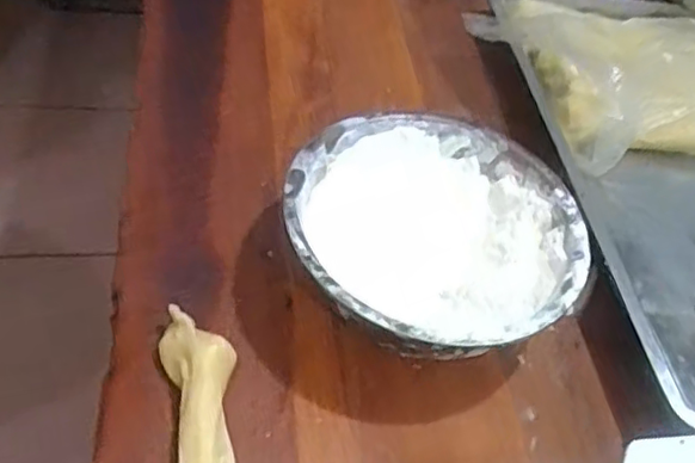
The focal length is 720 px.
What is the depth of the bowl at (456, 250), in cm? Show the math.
Edge pixels: (285, 231), (589, 233)
True size ≈ 23.5 cm
Apparent size = √((589 - 285)² + (233 - 231)²) = 304 px
Depth = focal length · true size / apparent size = 720 · 23.5 / 304 = 55.7 cm
